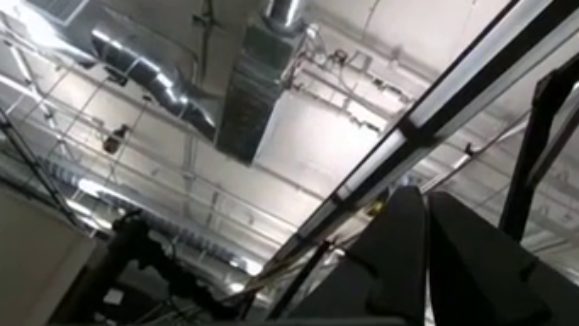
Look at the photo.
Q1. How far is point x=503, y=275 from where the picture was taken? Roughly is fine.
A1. ~7 cm.

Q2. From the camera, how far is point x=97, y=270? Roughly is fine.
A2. ~114 cm.

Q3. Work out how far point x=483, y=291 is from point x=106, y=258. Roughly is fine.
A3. ~116 cm.

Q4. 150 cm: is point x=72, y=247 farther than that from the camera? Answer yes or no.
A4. No.

